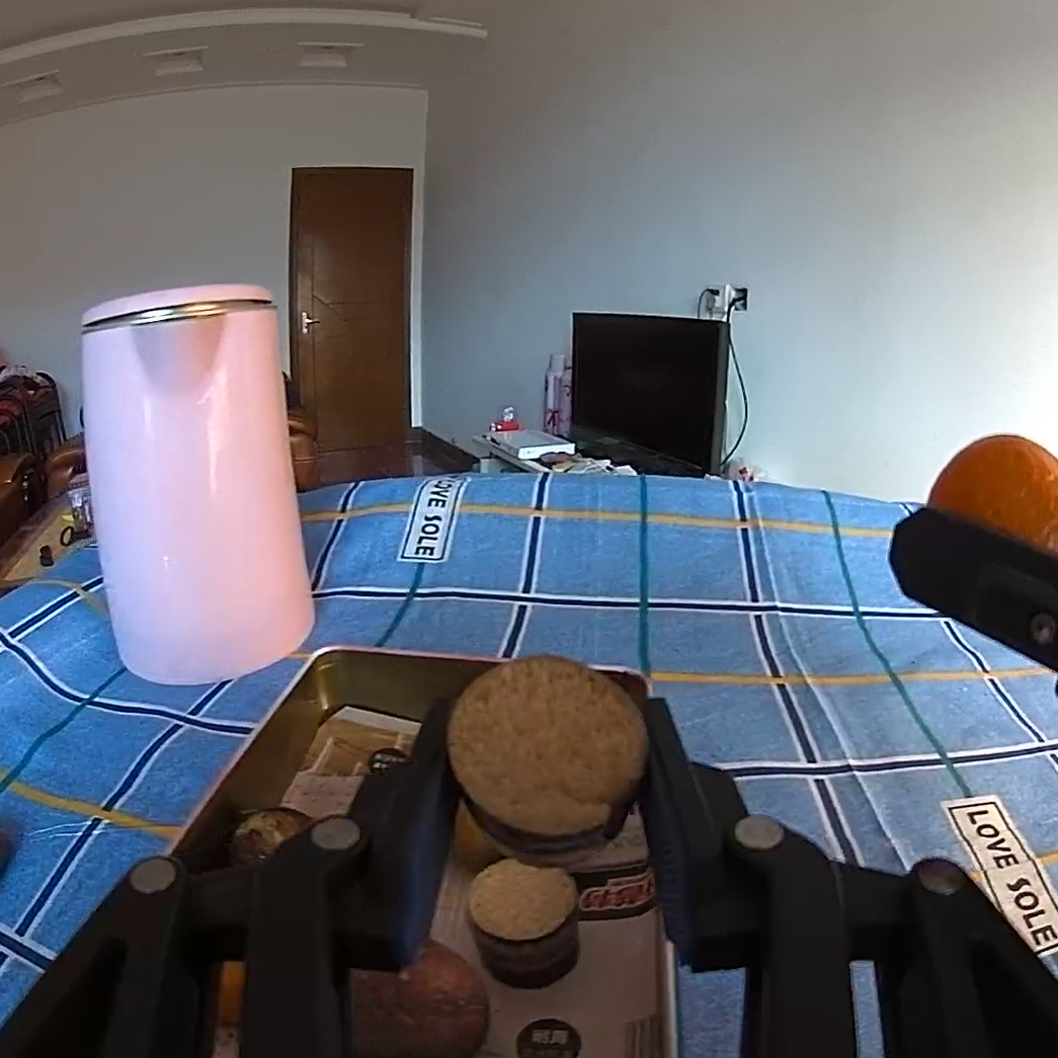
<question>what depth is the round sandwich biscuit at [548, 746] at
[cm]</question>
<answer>About 9.8 cm.</answer>
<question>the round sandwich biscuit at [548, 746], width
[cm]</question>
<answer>About 3.2 cm.</answer>
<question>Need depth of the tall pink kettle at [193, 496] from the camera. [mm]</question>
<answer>About 282 mm.</answer>
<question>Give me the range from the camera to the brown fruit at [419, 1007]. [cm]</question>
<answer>About 11.6 cm.</answer>
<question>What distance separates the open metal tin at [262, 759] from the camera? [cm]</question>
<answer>About 21.0 cm.</answer>
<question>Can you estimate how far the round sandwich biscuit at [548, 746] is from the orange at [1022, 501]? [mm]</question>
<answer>About 98 mm.</answer>
